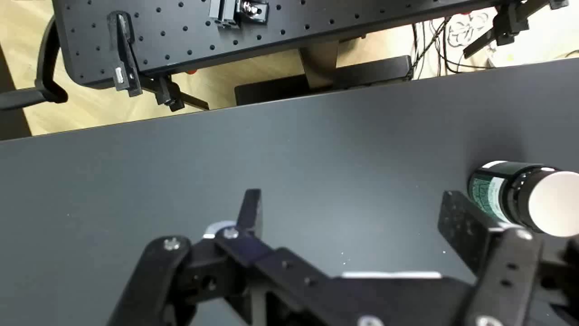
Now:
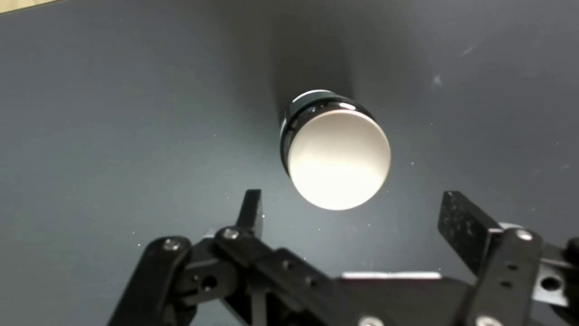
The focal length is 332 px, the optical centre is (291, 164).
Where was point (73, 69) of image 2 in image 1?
[328, 135]
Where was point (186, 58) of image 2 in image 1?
[405, 133]
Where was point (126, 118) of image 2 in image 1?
[356, 169]
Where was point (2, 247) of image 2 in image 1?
hidden
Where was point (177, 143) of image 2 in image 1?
[388, 190]
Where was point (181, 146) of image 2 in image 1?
[390, 192]
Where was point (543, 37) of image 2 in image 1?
out of view
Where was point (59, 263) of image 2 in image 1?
hidden
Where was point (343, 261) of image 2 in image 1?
hidden
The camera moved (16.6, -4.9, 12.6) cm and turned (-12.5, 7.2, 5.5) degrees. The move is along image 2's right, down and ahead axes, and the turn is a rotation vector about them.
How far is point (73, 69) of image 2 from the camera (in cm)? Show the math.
Match in image 1: (328, 135)
Lens distortion: small
Without the rotation = (328, 135) rotated by (12.5, -7.2, -5.5) degrees = (280, 58)
Disparity in x = 280 - 73 = 207 px
Pixels from centre = 280 - 291 = -11 px
Depth = (focal length * move right - pixels from centre * move ahead) / disparity = (332 * 16.6 - (-11) * 12.6) / 207 = (5511.2 - (-138.6)) / 207 = 5649.8 / 207 = 27.3 cm
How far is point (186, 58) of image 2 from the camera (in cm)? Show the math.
Match in image 1: (405, 133)
Lens distortion: small
Without the rotation = (405, 133) rotated by (12.5, -7.2, -5.5) degrees = (357, 50)
Disparity in x = 357 - 186 = 171 px
Pixels from centre = 357 - 291 = 66 px
Depth = (focal length * move right - pixels from centre * move ahead) / disparity = (332 * 16.6 - 66 * 12.6) / 171 = (5511.2 - 831.6) / 171 = 4679.6 / 171 = 27.4 cm
